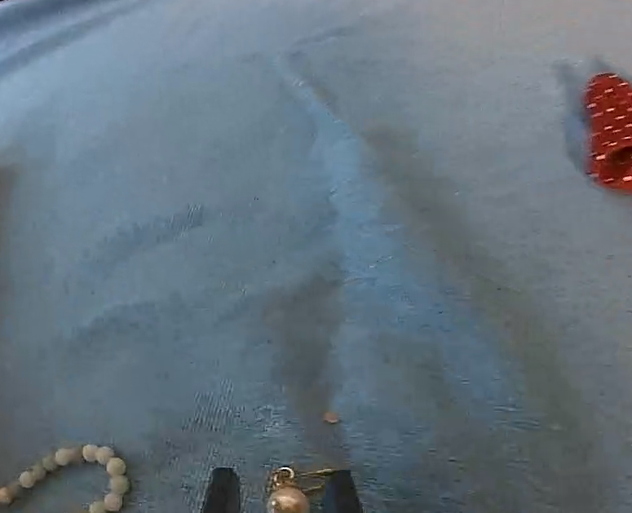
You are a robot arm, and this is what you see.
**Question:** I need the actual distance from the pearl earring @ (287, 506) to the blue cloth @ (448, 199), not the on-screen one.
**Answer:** ~13 cm

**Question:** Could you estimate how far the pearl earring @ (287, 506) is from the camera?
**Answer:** ~12 cm

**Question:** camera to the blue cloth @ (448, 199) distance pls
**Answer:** ~19 cm

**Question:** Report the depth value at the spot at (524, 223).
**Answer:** ~18 cm

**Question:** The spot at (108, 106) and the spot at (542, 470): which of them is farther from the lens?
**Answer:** the spot at (108, 106)

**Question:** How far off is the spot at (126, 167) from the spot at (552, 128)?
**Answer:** ~20 cm

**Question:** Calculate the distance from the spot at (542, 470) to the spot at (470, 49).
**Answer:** ~23 cm

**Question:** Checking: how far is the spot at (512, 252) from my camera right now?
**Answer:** ~17 cm

